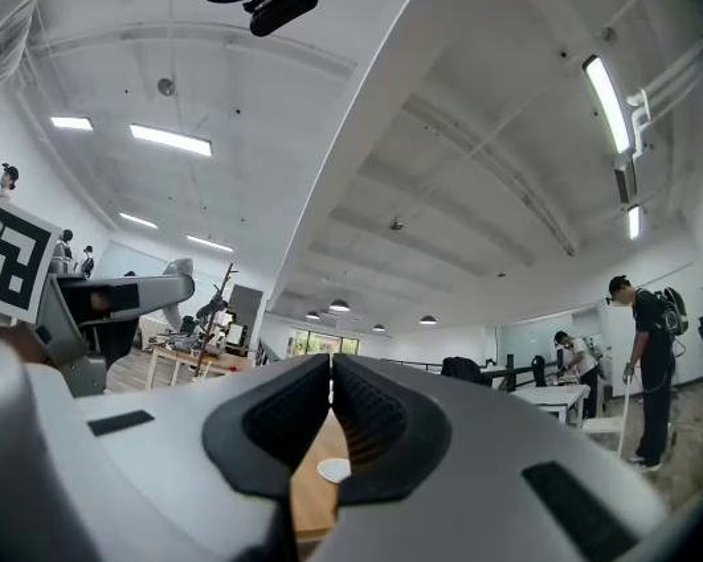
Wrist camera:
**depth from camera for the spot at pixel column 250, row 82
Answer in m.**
Maybe 1.524 meters.

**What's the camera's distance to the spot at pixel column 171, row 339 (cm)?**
Around 154.0 centimeters.

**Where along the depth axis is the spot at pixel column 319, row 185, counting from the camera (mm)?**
1274 millimeters or so.

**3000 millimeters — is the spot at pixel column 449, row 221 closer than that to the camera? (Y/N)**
N

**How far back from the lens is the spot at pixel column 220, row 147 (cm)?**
Roughly 244.2 centimeters from the viewpoint.

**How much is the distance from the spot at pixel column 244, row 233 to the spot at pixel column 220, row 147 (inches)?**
Approximately 114.3 inches.

